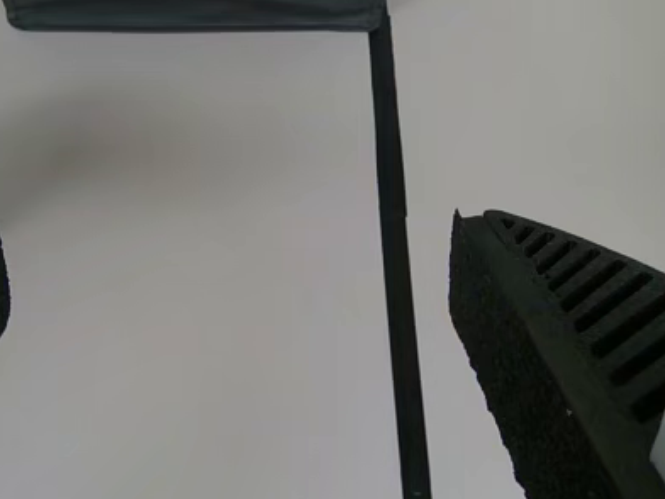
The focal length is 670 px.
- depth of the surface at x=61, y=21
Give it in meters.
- Roughly 0.486 m.
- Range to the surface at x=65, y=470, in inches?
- It's about 15.5 in away.
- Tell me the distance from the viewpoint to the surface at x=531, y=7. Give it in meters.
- 0.557 m from the camera.
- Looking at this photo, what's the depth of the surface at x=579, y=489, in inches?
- Its depth is about 3.0 in.
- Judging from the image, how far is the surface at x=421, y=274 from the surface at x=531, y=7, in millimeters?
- Roughly 261 mm in a straight line.
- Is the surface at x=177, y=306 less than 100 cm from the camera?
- yes
